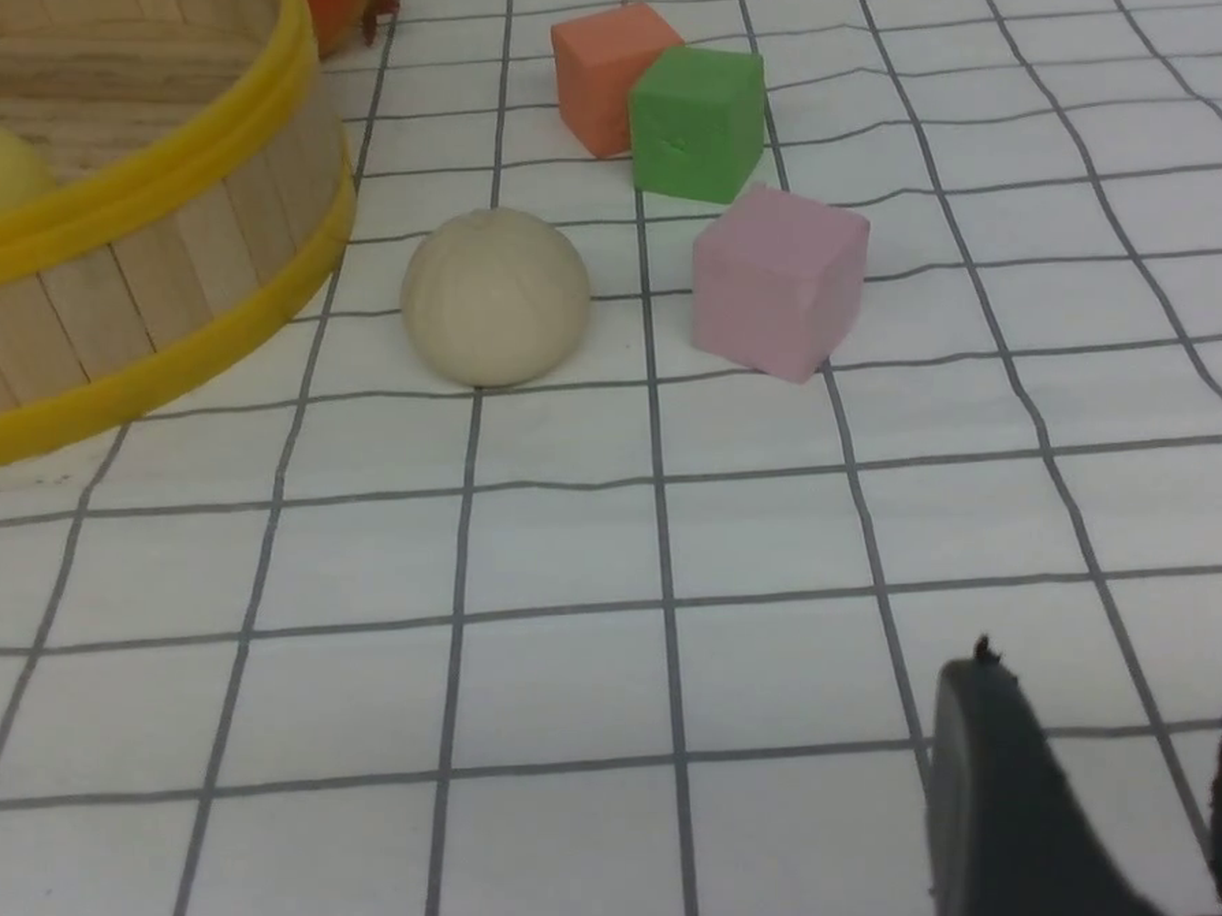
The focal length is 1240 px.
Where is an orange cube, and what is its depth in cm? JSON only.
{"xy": [608, 75], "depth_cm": 39.5}
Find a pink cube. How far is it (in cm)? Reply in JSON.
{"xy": [779, 283], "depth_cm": 30.5}
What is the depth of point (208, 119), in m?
0.309
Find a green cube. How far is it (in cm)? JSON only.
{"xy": [699, 122], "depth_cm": 37.3}
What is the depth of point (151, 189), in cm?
30.2
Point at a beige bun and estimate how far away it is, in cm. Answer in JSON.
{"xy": [495, 297], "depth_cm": 32.1}
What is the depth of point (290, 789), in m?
0.246
